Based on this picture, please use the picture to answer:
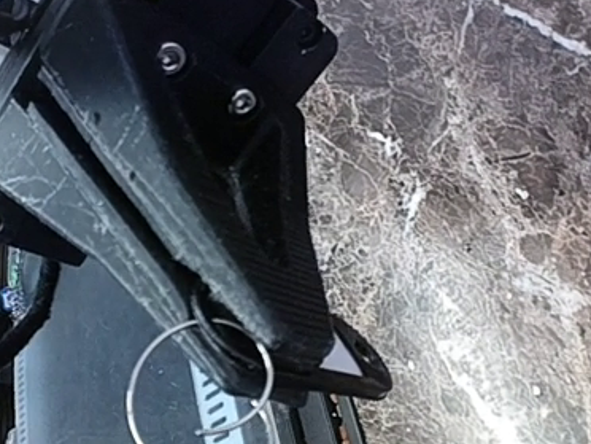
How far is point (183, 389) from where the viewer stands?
39.5 centimetres

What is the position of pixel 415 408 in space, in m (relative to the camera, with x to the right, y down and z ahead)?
(0.064, 0.095, 0.269)

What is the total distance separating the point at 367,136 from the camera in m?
0.34

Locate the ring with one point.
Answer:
[148,417]

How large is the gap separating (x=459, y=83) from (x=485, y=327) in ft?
0.46

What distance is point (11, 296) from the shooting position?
0.69 meters

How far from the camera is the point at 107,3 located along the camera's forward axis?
0.09 meters

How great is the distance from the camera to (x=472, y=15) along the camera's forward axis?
0.31m

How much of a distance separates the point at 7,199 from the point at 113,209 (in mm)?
51

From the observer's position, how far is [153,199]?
8.3 cm

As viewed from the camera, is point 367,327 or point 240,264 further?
point 367,327

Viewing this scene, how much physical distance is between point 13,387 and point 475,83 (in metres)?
0.67

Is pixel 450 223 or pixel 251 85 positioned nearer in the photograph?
pixel 251 85

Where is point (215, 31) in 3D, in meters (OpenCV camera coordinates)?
(-0.019, -0.046, 0.125)

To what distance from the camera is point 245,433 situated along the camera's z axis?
339 mm

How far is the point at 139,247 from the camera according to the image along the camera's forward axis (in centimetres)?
8.3

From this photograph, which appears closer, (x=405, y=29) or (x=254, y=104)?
(x=254, y=104)

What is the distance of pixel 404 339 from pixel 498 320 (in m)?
0.06
